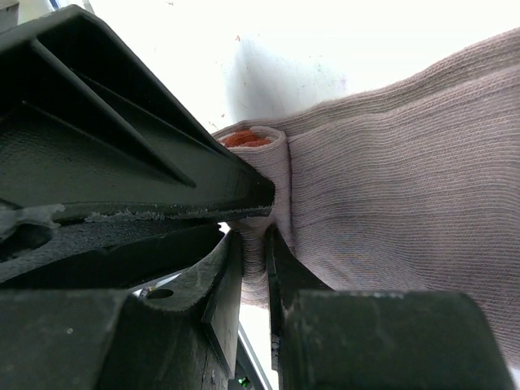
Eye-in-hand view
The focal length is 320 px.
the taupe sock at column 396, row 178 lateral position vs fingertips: 4.3 cm right.
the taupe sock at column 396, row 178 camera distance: 9.1 cm.
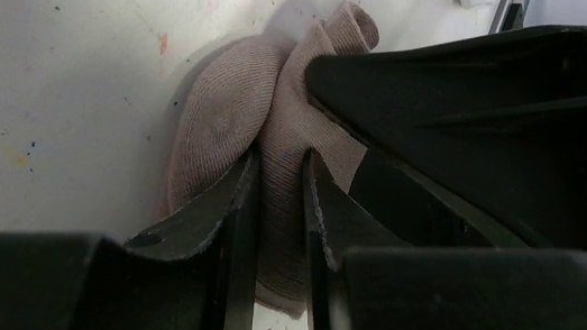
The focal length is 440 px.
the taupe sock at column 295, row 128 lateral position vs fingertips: 0.4 cm right.
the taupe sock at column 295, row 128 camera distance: 14.0 cm.
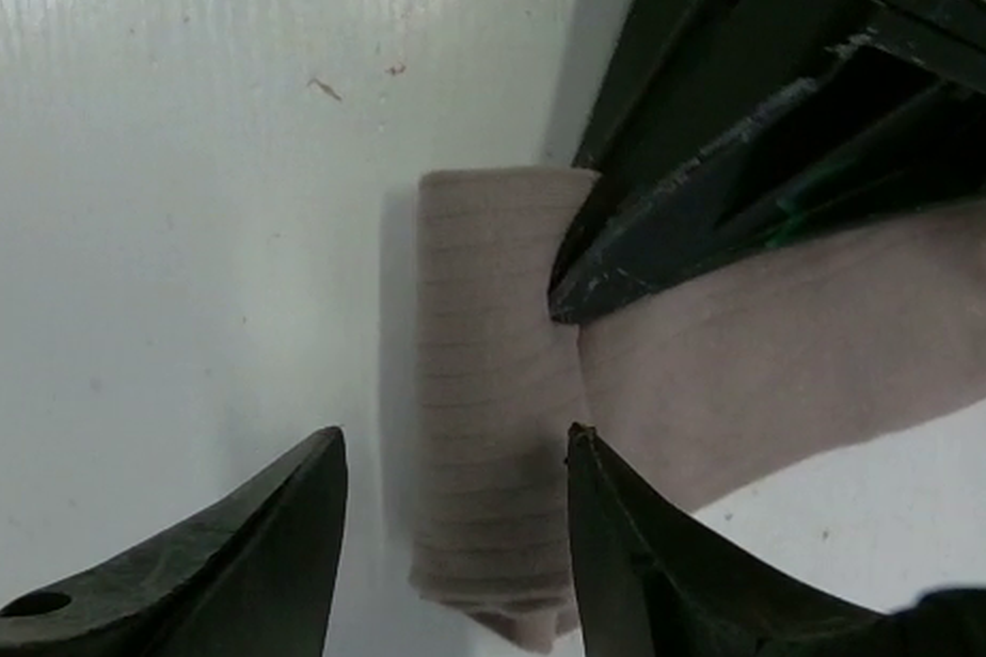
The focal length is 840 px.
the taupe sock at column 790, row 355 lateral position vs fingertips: 8.0 cm right.
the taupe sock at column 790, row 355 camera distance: 20.5 cm.
